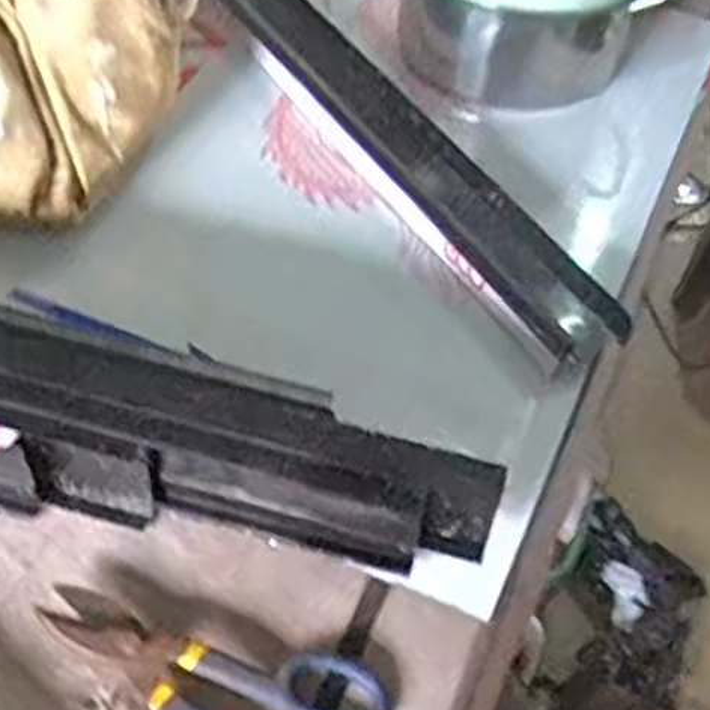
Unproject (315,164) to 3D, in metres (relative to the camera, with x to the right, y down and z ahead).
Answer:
(-0.032, -0.154, 0.850)

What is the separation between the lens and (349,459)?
21.92 inches

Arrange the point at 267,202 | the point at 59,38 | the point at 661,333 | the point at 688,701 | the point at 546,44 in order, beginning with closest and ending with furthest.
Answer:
1. the point at 59,38
2. the point at 267,202
3. the point at 546,44
4. the point at 688,701
5. the point at 661,333

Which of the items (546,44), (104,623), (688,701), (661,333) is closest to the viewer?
(104,623)

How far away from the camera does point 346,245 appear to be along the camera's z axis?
80.2 centimetres

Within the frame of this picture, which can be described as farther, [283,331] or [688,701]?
[688,701]

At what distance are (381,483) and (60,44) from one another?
15.62 inches

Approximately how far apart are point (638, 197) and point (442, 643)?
441mm

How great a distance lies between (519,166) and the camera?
887 millimetres

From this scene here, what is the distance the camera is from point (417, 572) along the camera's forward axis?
60.3 centimetres

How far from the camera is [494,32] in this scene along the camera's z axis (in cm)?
93.0

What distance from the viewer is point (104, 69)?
746mm

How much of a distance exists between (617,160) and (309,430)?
442 mm

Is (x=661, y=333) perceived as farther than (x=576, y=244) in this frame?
Yes

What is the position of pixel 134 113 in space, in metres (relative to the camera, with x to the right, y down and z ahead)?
(-0.163, -0.178, 0.778)

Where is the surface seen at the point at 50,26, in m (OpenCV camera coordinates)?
(-0.209, -0.224, 0.725)

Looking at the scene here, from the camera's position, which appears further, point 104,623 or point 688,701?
point 688,701

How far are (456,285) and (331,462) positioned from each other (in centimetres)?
25.4

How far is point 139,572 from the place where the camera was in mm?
602

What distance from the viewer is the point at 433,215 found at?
792mm

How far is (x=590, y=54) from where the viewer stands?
2.970 feet

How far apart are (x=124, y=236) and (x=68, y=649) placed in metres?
0.343

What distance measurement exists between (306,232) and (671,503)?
1065mm
